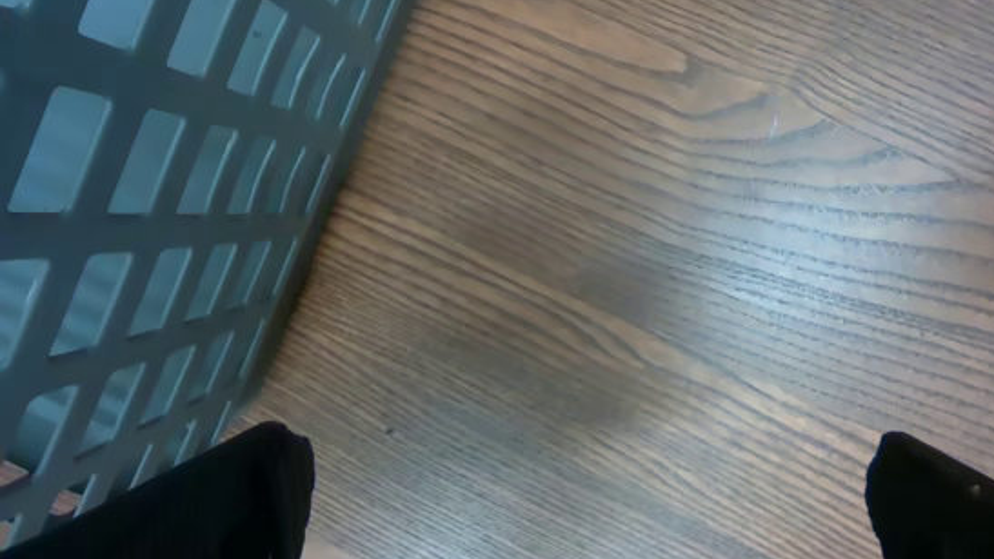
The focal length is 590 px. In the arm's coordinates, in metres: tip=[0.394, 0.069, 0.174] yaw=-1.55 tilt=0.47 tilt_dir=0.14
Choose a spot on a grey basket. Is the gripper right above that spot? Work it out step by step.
Grey basket: pixel (166, 160)
Where the gripper would land: (603, 325)
Gap right in the image ≈ -0.105 m
Gap up in the image ≈ 0.055 m
Image right, in the arm's axes = (cos(yaw), sin(yaw)) = (cos(-1.55), sin(-1.55)) = (0.021, -1.000)
Image up, in the arm's axes = (-sin(yaw), cos(yaw)) = (1.000, 0.021)
Move = gap right × image right + gap up × image up = -0.105 × (0.021, -1.000) + 0.055 × (1.000, 0.021) = (0.053, 0.106) m
New position = tip + move = (0.394, 0.069) + (0.053, 0.106) = (0.447, 0.175) m
Length of the move = √(0.053² + 0.106²) = 0.119 m
Lined up (within 0.02 m)? 0.119 ≥ 0.02, so no
